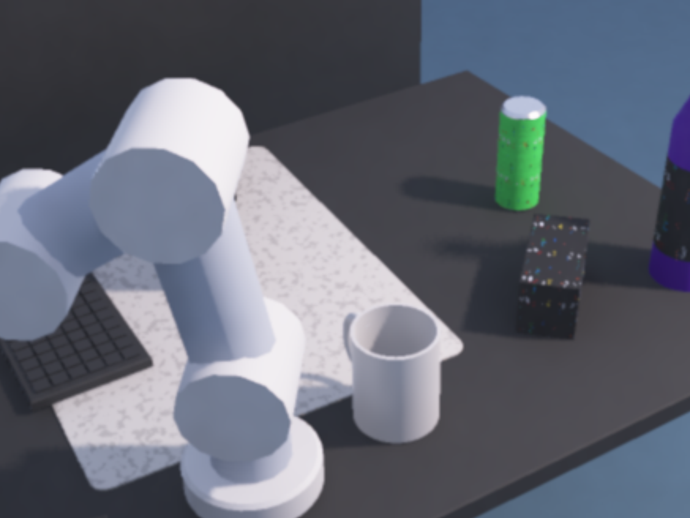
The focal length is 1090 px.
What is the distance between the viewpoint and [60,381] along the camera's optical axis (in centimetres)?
108.6

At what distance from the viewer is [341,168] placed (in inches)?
57.25

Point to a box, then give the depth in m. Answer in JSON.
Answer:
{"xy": [551, 277], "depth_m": 1.122}

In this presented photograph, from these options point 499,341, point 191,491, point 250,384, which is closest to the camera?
point 250,384

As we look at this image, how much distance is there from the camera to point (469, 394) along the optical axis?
1.08 metres

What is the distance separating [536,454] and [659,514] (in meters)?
0.85

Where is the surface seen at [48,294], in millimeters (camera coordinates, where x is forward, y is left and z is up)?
(836, 229, -27)

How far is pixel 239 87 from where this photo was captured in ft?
5.46

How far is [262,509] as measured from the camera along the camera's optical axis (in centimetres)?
92.0

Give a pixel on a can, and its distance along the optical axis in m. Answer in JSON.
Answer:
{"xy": [520, 153], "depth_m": 1.301}

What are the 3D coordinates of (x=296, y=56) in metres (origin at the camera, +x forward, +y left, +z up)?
(1.689, 0.076, 0.313)

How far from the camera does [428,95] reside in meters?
1.62

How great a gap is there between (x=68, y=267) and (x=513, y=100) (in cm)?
65.6

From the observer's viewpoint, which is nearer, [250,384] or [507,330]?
[250,384]

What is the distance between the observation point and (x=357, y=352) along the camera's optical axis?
0.98m

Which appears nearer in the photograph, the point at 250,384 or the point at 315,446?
the point at 250,384

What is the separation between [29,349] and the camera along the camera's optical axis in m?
1.13

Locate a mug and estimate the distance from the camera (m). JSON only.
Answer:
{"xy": [393, 382], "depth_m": 0.980}

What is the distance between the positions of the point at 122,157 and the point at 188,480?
335 millimetres

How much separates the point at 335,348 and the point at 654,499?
2.880 feet
